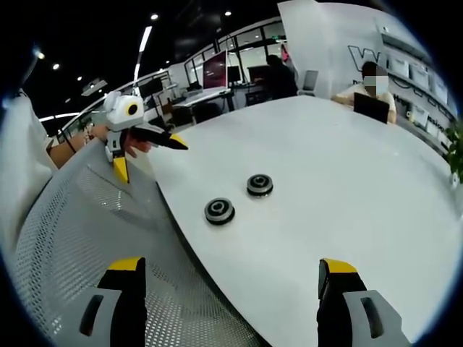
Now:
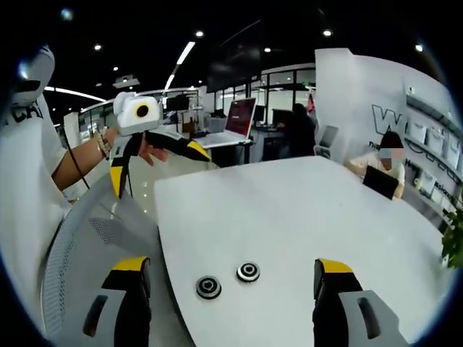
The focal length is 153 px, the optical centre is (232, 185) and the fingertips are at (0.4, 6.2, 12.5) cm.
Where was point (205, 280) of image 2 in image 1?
[214, 203]
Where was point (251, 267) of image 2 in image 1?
[261, 178]
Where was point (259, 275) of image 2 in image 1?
[272, 186]
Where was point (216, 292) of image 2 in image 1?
[229, 214]
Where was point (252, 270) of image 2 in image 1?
[264, 180]
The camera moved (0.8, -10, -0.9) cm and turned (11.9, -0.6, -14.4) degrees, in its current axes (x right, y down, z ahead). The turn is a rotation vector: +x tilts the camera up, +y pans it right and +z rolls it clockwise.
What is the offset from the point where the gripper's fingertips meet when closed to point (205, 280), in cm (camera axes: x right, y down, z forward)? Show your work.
In image 1: (214, 203)
Lens distortion: too large to triangulate
Depth: about 22.7 cm
Right of the camera: about -4.8 cm
Down from the camera: about 16.6 cm
From the fingertips = (right, down, depth) - fingertips = (-4.8, 16.6, 22.7) - (0.4, 6.2, 12.5) = (-5.2, 10.4, 10.2) cm
Between the fingers? no
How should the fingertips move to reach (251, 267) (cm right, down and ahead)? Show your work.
In image 1: (261, 178)
Lens distortion: too large to triangulate
Depth: about 25.4 cm
Right of the camera: about 3.5 cm
Down from the camera: about 15.1 cm
From the fingertips = (right, down, depth) - fingertips = (3.5, 15.1, 25.4) - (0.4, 6.2, 12.5) = (3.1, 8.9, 12.9) cm
Between the fingers? no
